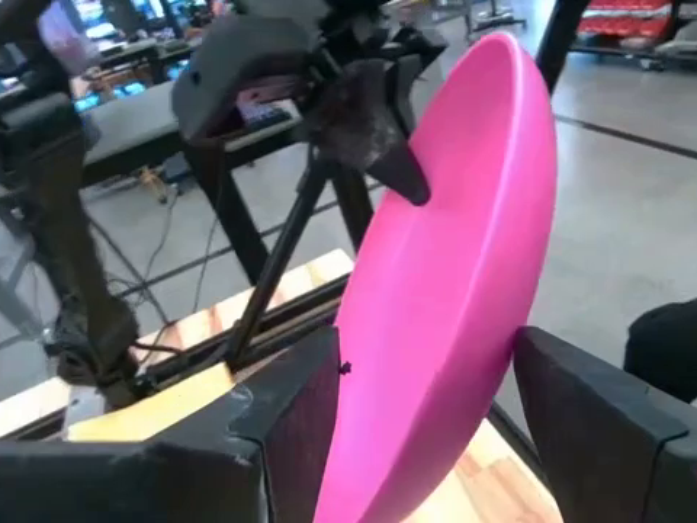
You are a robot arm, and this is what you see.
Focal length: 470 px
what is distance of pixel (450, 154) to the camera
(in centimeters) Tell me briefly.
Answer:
The camera sees pixel (450, 154) at a depth of 22.8 cm.
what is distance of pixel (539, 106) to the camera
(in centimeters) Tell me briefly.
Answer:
The camera sees pixel (539, 106) at a depth of 10.9 cm.
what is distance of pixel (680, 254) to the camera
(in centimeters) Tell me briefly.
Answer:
The camera sees pixel (680, 254) at a depth of 178.7 cm.
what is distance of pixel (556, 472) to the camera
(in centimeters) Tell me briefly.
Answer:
The camera sees pixel (556, 472) at a depth of 8.9 cm.
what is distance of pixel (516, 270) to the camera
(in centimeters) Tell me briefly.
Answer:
The camera sees pixel (516, 270) at a depth of 10.0 cm.
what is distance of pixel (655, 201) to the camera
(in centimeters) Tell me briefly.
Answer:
The camera sees pixel (655, 201) at a depth of 214.2 cm.
